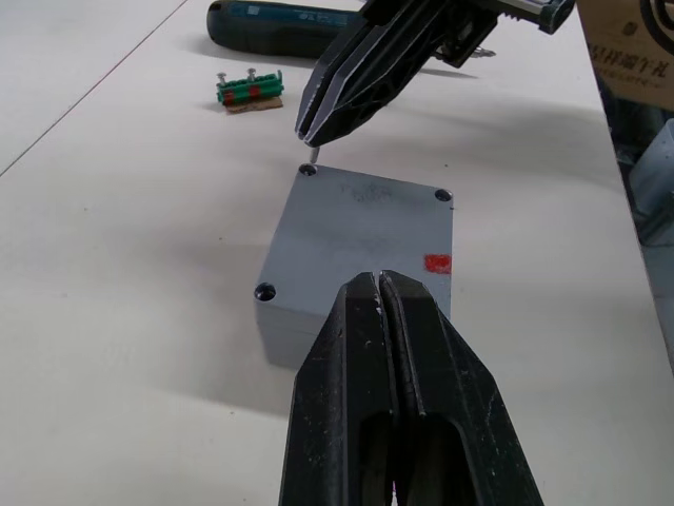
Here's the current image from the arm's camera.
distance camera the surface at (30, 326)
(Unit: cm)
19.6 centimetres

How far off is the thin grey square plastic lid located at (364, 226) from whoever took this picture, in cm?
17.1 centimetres

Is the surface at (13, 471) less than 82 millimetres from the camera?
No

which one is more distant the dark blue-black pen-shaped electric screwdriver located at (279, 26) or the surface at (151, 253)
The dark blue-black pen-shaped electric screwdriver located at (279, 26)

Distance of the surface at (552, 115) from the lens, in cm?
32.1 centimetres

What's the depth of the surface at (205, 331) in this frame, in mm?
200 millimetres

